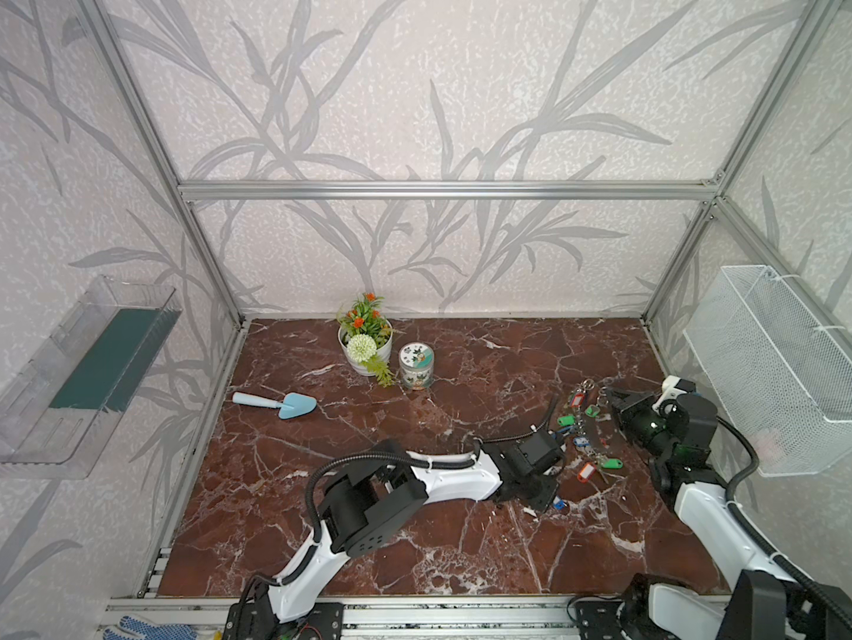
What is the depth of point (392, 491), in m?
0.520
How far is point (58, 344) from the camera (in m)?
0.673
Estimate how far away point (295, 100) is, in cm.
84.9
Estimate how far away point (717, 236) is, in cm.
101.1
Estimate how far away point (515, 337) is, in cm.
119.9
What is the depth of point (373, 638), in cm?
74.3
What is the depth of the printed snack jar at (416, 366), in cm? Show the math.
Edge pixels: (416, 342), (416, 389)
True size ≈ 11.3 cm
Size in the image = 389 − 342 = 47 px
Focal length ≈ 430 px
Depth = focal length × true size ÷ size in the image = 430 × 11.3 ÷ 47 = 103.4 cm
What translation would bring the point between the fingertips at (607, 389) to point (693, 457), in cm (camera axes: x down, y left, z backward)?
8.7, -4.5, 20.2
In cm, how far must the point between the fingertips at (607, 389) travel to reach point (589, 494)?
23.2
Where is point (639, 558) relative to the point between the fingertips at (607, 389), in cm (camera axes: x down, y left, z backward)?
32.0, -4.7, 3.0
